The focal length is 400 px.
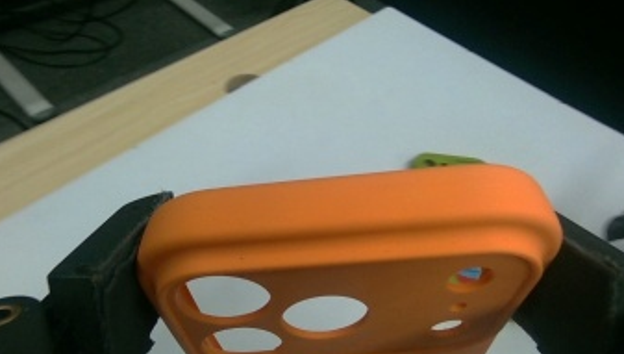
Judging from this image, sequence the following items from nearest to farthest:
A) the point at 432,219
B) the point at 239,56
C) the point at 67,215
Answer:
the point at 432,219
the point at 67,215
the point at 239,56

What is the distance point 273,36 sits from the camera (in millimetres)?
516

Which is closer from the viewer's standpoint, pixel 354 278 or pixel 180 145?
pixel 354 278

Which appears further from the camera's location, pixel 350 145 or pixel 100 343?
pixel 350 145

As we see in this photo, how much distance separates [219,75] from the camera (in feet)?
1.491

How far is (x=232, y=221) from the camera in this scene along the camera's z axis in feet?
0.214

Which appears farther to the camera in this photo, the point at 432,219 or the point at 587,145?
the point at 587,145

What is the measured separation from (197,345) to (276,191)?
0.042 meters

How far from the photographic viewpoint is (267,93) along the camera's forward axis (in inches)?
16.27

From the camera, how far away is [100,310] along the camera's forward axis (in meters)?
0.064

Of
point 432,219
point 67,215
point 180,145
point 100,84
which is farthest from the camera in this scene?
point 100,84

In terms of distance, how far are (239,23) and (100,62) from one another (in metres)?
0.563

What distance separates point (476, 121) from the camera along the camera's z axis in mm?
431

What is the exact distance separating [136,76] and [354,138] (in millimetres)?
1222

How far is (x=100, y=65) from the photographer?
1.384m

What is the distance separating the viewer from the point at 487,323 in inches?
3.29

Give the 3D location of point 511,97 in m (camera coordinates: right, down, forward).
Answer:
(0.226, -0.090, 0.465)

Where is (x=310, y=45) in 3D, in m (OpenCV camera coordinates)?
(-0.003, -0.166, 0.515)

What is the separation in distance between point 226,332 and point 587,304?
0.760ft

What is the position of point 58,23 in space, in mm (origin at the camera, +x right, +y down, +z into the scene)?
(-956, -579, 1487)

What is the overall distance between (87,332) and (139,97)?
0.393 meters

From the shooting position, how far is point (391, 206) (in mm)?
65

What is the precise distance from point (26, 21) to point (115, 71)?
441 mm
